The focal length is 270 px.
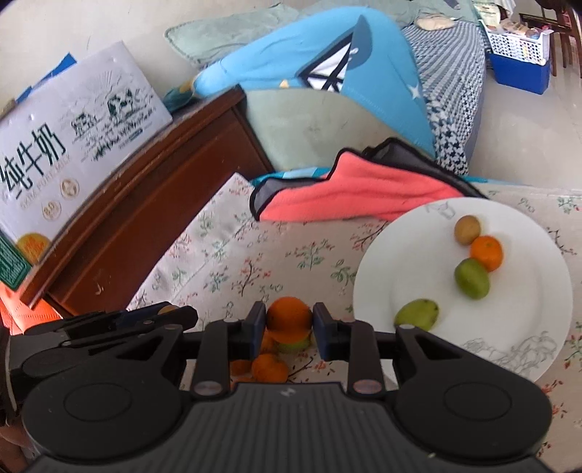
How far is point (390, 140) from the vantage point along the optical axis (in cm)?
31.2

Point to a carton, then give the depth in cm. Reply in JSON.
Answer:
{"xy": [73, 145], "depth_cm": 28.4}

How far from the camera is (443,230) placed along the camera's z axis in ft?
0.777

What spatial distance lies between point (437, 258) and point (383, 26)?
0.268 m

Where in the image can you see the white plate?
[527, 309]

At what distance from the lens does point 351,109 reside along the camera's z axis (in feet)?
1.082

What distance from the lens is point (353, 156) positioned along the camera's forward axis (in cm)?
31.9

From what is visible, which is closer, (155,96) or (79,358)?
(79,358)

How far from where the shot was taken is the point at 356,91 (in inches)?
11.82

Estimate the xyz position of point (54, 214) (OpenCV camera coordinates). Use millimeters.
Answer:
(-324, -42, 272)

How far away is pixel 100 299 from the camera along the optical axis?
33.0cm

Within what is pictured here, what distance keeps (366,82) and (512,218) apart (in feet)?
0.756

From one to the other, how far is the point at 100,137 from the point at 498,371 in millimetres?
479

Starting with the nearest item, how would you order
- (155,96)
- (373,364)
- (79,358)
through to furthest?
(373,364) < (79,358) < (155,96)

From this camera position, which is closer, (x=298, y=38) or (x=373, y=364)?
(x=373, y=364)

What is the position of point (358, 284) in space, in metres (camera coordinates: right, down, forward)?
(0.063, 0.036, 0.233)

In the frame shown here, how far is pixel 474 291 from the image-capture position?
17.2cm

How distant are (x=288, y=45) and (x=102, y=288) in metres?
0.437

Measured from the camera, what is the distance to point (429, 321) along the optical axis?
0.566 ft
